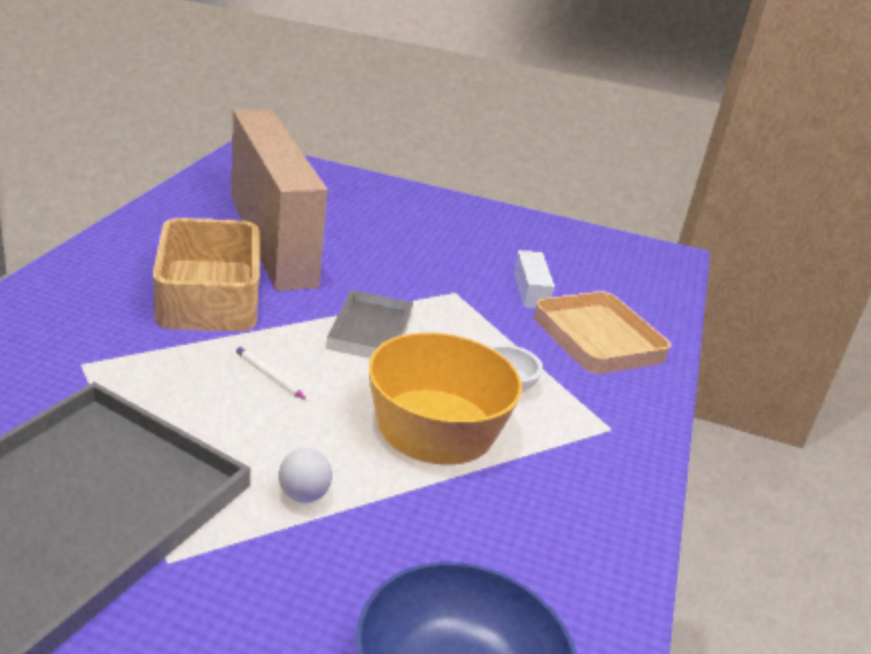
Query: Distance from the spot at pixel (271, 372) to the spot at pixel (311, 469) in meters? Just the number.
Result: 0.163
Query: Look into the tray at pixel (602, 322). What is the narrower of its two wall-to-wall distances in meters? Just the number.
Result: 0.092
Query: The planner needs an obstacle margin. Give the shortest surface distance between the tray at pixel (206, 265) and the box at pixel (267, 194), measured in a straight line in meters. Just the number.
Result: 0.009
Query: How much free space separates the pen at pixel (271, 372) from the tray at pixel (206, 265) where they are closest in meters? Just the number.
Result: 0.035
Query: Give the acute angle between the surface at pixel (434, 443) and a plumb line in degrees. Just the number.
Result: 15
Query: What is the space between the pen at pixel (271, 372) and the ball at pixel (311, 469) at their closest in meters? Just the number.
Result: 0.092
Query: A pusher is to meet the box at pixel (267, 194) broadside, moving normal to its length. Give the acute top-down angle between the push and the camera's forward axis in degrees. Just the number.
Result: 68
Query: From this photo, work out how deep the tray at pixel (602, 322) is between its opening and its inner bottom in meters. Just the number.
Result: 0.016
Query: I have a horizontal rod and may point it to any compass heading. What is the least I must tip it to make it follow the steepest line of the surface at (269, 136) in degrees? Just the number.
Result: 0
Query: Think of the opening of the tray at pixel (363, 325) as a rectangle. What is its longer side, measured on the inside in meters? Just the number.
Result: 0.085
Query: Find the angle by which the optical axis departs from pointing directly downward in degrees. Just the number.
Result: 59
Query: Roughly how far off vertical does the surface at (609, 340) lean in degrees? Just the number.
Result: 90
